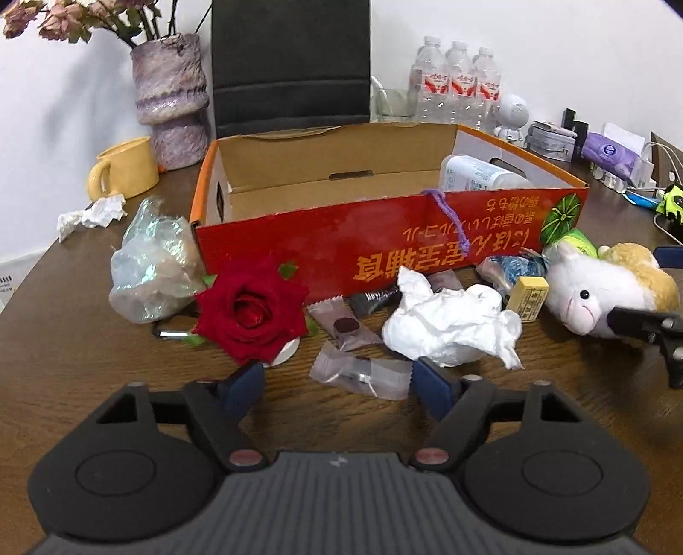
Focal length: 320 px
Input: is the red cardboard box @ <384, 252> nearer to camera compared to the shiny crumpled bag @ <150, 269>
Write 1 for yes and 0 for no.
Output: 0
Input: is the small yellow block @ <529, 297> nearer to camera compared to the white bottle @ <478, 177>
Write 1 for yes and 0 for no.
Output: 1
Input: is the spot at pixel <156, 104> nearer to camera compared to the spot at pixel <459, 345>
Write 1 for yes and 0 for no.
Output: 0
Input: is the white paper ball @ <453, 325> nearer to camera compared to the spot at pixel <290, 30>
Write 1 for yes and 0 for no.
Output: 1
